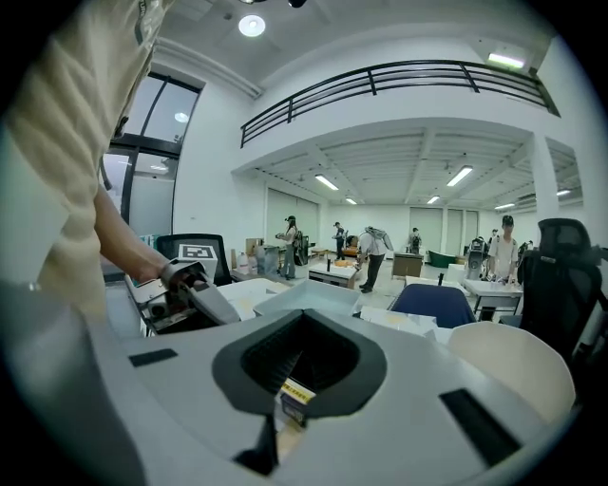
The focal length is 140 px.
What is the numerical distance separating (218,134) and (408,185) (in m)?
5.319

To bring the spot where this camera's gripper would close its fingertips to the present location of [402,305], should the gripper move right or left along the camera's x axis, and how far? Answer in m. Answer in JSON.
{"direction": "right", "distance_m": 0.407}

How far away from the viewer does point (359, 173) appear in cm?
347.4

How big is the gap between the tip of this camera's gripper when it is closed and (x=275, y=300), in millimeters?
216

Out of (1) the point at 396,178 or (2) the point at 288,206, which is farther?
(2) the point at 288,206

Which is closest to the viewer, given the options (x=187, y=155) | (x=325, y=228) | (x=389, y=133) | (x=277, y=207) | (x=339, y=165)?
(x=389, y=133)

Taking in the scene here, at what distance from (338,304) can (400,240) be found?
5.752 meters

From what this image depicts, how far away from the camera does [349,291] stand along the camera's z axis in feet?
1.102

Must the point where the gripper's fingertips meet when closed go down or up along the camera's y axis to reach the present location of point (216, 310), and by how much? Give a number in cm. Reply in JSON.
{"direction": "down", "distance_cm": 3.4}

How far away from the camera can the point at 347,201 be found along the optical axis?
229.15 inches

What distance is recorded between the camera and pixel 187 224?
8.009 ft

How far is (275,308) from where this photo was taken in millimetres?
297

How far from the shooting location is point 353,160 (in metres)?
2.882

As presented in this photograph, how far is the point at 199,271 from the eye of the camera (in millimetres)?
194

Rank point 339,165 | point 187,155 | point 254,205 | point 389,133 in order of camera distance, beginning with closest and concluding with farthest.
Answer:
point 389,133, point 187,155, point 339,165, point 254,205

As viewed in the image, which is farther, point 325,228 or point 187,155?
point 325,228

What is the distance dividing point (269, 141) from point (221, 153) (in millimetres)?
1359

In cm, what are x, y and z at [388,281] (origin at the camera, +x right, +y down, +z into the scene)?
(215.4, 105.3, 332.7)

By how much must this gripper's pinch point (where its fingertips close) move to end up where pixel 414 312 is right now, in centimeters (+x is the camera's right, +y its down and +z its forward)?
(43.9, 23.0, 34.0)

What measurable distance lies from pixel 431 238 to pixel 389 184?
2681 millimetres

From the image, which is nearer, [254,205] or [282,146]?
[282,146]

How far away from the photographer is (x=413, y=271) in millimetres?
3269

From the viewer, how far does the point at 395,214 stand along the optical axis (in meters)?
4.937

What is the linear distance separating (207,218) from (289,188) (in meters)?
2.835

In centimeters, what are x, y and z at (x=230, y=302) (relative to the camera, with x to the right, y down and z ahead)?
(-28.3, 23.6, 48.9)

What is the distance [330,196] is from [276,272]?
149.24 inches

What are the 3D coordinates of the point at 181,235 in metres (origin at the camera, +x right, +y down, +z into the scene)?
(-0.865, -0.034, 0.833)
